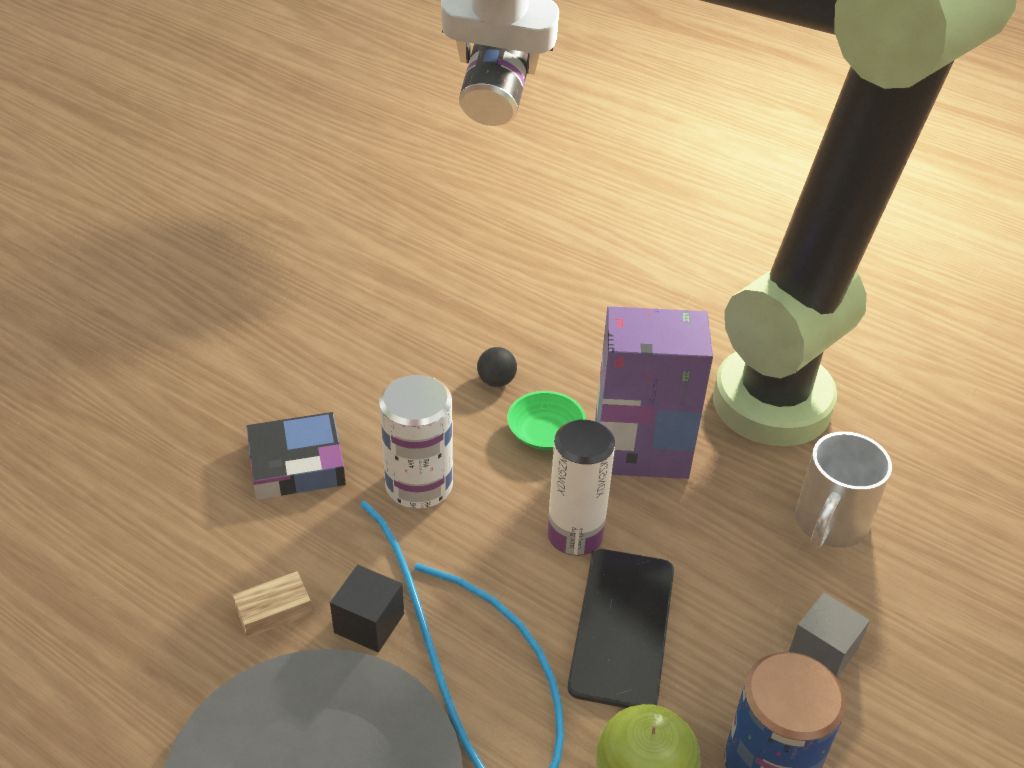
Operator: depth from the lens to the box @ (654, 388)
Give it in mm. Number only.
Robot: 1076
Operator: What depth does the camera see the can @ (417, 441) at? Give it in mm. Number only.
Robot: 1053
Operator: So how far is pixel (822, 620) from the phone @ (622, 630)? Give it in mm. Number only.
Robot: 170
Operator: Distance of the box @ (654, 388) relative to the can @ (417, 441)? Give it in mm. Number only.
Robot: 223
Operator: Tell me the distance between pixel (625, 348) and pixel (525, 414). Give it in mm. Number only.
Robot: 191
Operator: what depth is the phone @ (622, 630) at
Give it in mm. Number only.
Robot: 1018
